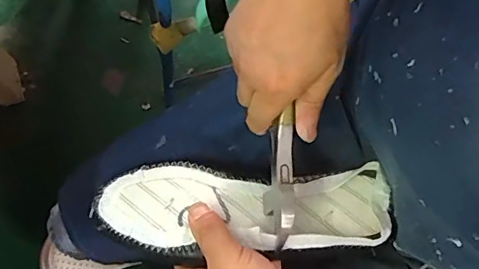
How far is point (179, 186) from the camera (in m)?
0.362
